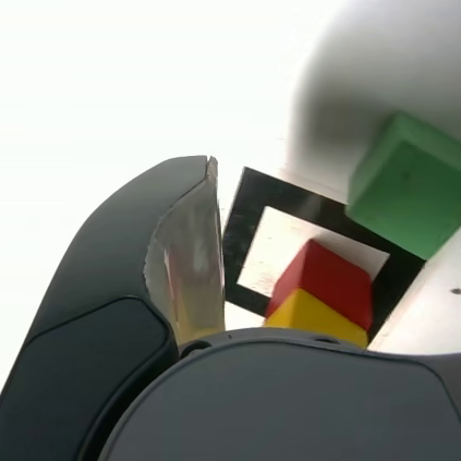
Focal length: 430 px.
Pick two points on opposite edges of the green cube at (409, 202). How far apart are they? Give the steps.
True size ≈ 5.1 cm
Edges: (386, 238), (451, 139)
Size in pixels = √((451 − 386)² + (238 − 139)²) = 118 px
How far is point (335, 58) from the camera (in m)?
0.189
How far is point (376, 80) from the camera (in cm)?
18.8
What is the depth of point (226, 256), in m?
0.262
